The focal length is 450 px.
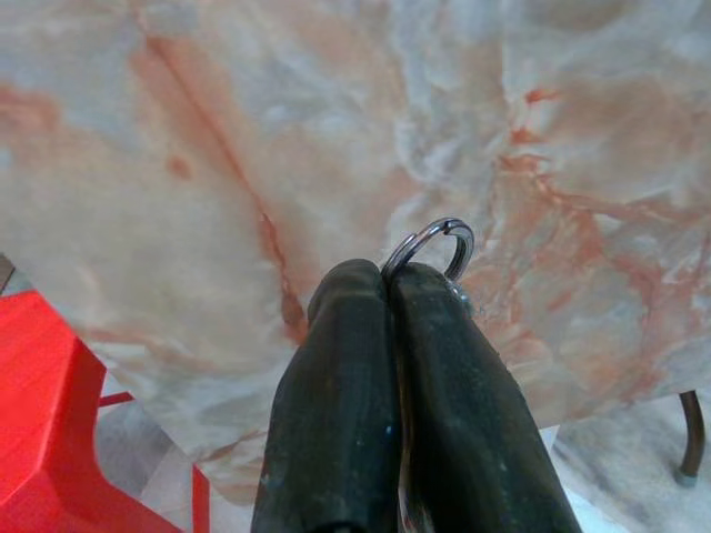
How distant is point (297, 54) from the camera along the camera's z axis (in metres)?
0.199

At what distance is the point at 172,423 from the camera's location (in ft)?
1.247

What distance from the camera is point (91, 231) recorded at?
0.237 m

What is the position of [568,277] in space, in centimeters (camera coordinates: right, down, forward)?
(17.2, 1.4, 35.8)

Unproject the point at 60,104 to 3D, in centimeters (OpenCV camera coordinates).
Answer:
(-12.7, -6.7, 19.2)

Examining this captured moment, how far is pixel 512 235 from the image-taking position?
1.020ft

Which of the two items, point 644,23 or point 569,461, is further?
point 569,461

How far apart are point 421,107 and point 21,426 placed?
462mm

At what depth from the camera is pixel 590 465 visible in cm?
78.2

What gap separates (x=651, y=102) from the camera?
10.26 inches

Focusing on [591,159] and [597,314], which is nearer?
[591,159]

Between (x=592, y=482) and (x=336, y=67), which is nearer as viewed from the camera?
(x=336, y=67)

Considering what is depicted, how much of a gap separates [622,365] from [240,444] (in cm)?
41.9

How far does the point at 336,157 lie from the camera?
0.238 meters

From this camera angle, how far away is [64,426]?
434mm

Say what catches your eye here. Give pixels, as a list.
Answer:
- key ring (436, 243)

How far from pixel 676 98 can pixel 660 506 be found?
757mm

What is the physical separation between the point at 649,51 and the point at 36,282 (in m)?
0.360
